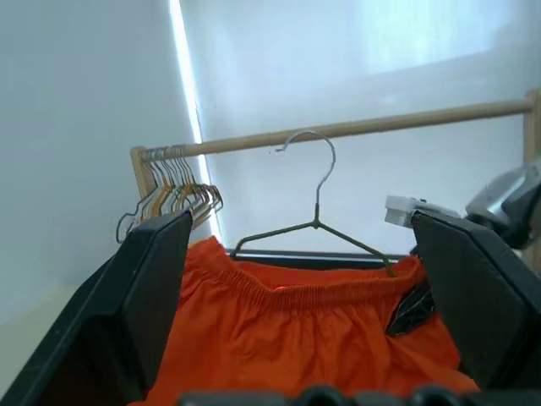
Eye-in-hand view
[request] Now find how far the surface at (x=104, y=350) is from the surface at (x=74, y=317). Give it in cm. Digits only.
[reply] 0.8
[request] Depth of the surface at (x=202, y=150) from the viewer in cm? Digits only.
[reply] 74.4
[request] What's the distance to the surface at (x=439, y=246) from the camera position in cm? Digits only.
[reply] 9.2
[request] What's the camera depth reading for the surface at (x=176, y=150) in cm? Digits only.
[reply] 75.2
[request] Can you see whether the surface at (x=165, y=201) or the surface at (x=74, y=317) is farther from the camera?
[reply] surface at (x=165, y=201)
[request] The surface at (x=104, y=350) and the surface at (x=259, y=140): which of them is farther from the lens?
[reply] surface at (x=259, y=140)
